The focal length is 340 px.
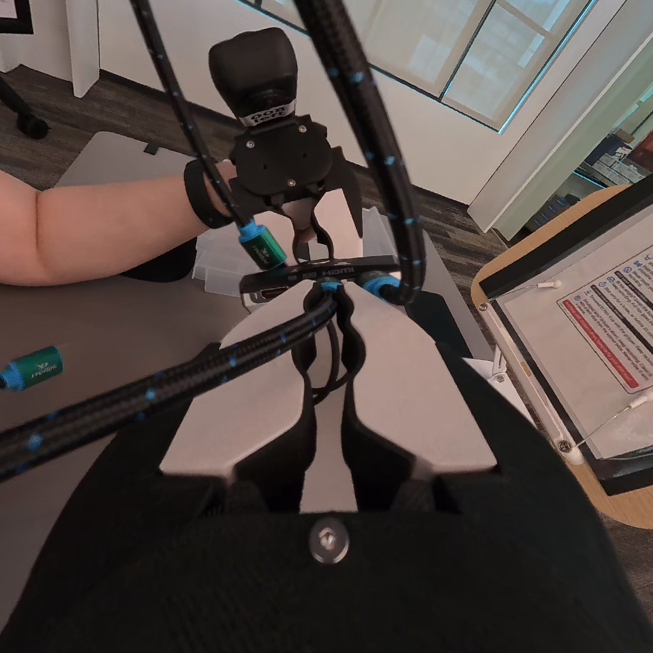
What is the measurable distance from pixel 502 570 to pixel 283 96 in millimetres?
227

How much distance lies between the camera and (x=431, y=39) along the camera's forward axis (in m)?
2.385

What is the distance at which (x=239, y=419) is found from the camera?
7.5 cm

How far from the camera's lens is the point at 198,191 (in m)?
0.324

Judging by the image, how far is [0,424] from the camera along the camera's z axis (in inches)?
11.76

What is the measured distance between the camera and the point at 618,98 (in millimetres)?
2531

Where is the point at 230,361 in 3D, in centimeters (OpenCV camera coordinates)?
(-2.2, 0.7, 7.7)

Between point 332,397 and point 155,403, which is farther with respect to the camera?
point 332,397

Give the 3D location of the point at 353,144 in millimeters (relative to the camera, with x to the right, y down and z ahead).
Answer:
(228, -1602, 2844)

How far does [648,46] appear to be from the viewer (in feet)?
7.634

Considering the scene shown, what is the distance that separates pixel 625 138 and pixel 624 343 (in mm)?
3615

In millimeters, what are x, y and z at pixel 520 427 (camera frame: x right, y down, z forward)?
(41, 21, 72)

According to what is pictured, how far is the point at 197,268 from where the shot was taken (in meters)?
0.430

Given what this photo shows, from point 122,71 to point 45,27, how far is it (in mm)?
439

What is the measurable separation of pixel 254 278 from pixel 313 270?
3.5 cm

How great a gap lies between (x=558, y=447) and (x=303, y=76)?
9.505 ft

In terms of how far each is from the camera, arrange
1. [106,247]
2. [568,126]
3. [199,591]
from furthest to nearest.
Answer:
[568,126]
[106,247]
[199,591]

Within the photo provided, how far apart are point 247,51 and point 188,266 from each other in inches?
13.98

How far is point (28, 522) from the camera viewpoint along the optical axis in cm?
27.1

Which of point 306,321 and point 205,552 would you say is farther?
point 306,321

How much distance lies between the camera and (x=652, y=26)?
213.4 centimetres

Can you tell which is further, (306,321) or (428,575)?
(306,321)

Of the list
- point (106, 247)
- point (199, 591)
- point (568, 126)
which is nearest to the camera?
point (199, 591)
